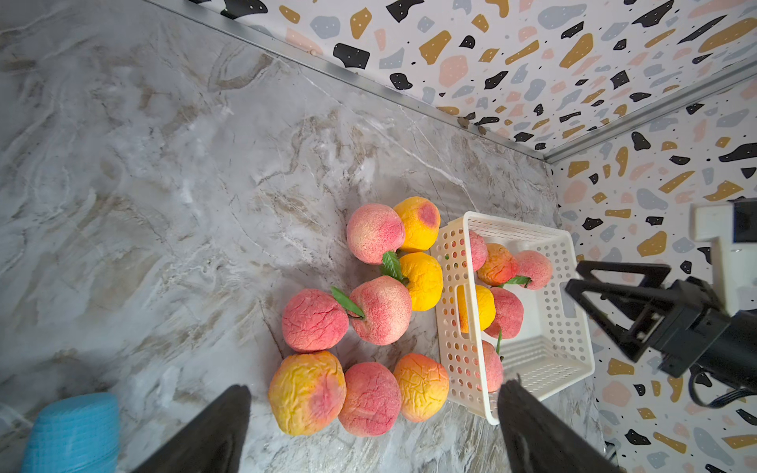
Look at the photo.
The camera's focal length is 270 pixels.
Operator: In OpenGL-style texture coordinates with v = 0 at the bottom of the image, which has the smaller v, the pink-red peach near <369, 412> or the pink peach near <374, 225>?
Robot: the pink-red peach
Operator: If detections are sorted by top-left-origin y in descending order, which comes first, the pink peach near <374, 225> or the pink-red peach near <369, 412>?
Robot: the pink-red peach
